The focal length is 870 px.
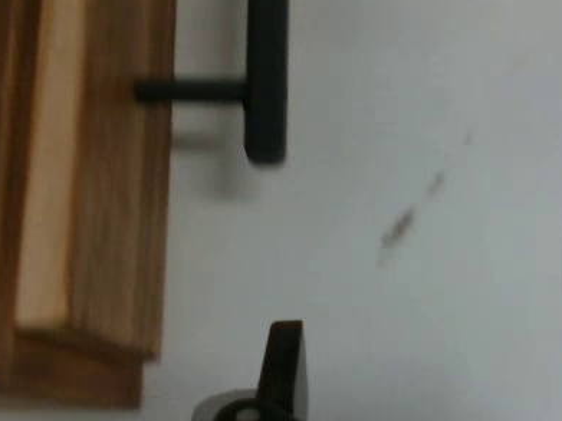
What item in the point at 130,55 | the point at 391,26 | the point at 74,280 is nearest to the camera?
the point at 74,280

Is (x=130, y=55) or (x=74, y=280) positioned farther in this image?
(x=130, y=55)

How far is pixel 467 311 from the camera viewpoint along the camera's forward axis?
1.170 feet

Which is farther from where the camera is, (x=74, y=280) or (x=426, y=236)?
(x=426, y=236)

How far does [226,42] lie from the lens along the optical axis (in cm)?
39.5

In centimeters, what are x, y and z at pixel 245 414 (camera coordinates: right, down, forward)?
(-0.6, 3.2, 13.8)

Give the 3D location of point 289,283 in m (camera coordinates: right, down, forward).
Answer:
(0.004, 0.031, 0.367)

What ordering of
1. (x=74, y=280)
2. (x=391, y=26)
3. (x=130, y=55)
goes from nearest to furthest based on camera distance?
(x=74, y=280) → (x=130, y=55) → (x=391, y=26)

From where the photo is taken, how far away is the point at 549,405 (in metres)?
0.344

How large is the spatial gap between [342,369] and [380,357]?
0.016 meters

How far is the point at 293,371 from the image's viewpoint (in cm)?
15.7

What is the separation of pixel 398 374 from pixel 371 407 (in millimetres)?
17

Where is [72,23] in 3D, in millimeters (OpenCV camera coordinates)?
(-64, -57, 278)

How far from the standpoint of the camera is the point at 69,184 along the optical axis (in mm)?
263

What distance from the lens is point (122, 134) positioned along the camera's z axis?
0.313 metres

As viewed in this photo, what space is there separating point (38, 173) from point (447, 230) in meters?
0.176

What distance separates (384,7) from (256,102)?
10.6 centimetres

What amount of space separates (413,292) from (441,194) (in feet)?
0.146

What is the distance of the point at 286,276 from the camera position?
0.368 metres

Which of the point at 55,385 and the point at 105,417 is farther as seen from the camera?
the point at 105,417

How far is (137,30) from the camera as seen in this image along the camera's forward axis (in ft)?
1.106

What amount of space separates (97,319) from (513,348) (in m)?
0.170

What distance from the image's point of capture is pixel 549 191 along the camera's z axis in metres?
0.366
